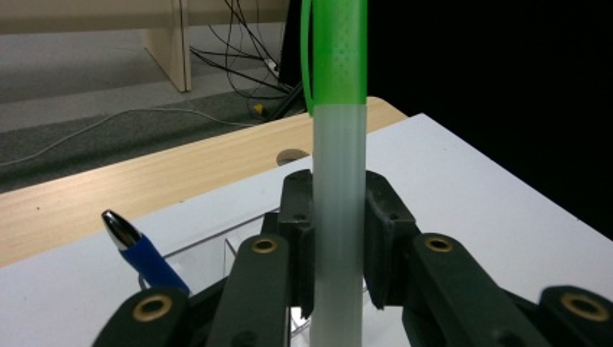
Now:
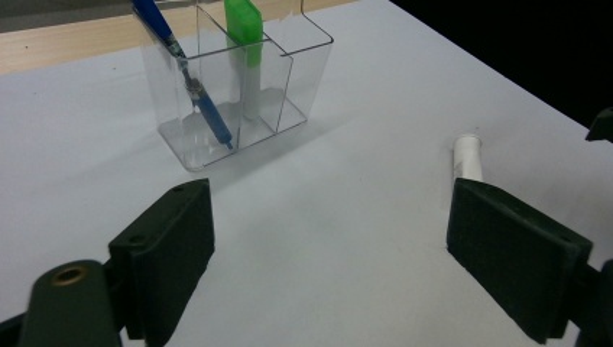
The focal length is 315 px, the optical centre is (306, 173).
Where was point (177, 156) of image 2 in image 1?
out of view
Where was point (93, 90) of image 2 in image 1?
[95, 286]
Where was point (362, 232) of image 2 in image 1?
out of view
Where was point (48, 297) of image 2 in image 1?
on the gripper
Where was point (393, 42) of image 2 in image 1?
[442, 177]
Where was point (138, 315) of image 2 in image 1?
on the gripper
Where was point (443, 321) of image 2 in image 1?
out of view
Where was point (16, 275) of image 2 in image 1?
out of view
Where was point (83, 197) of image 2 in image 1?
out of view
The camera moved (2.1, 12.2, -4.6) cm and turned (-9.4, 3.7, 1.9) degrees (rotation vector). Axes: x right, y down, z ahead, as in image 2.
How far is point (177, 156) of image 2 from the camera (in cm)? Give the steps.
Same point in image 1: out of view, so can't triangulate
Estimated depth ≈ 24.6 cm
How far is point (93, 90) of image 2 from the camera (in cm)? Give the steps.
Same point in image 1: (95, 286)
Lens distortion: small
Without the rotation = (95, 286) rotated by (9.4, -3.7, -1.9) degrees = (78, 241)
Parallax in y = 241 - 90 = 151 px
Pixels from centre = 241 - 173 = 68 px
Depth = (focal length * move down - pixels from centre * move ahead) / parallax = (315 * 12.2 - 68 * (-4.6)) / 151 = (3843 - (-312.8)) / 151 = 4155.8 / 151 = 27.5 cm
